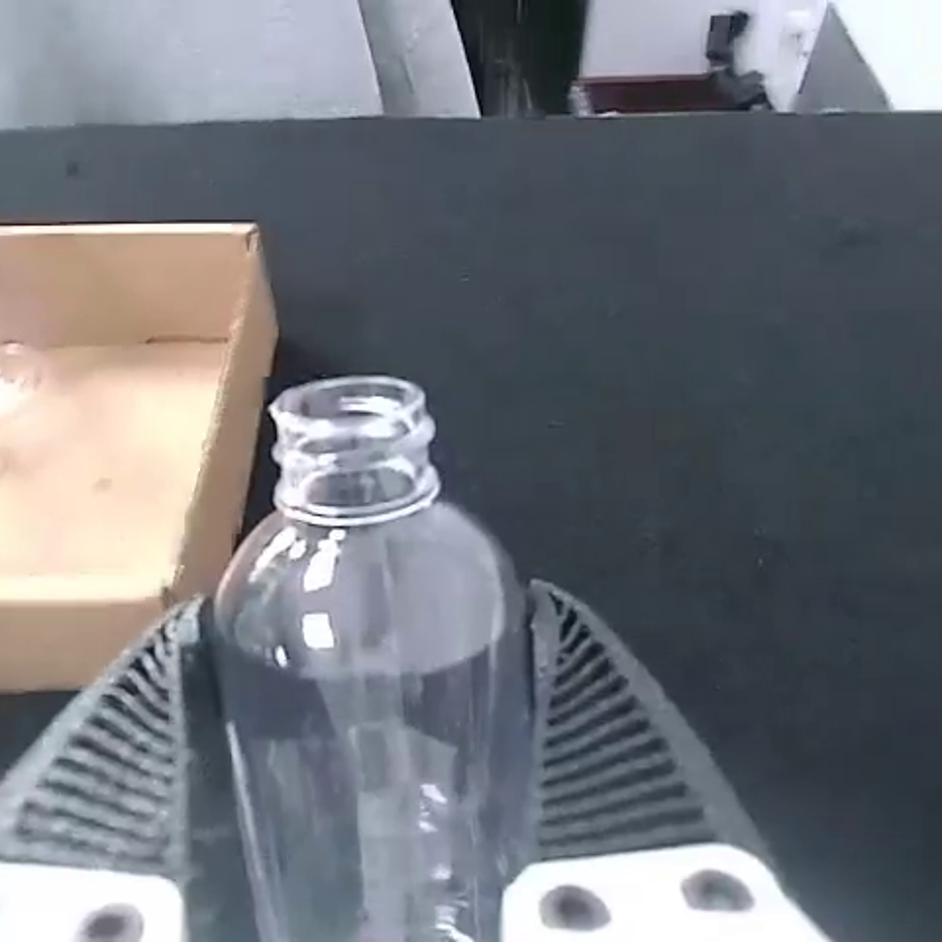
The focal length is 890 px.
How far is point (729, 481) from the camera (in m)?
0.28
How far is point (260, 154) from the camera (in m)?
0.40
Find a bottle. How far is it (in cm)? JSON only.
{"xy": [373, 656], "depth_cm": 10.7}
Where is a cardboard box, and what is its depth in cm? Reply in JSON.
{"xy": [108, 521], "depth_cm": 28.8}
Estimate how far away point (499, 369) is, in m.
0.31
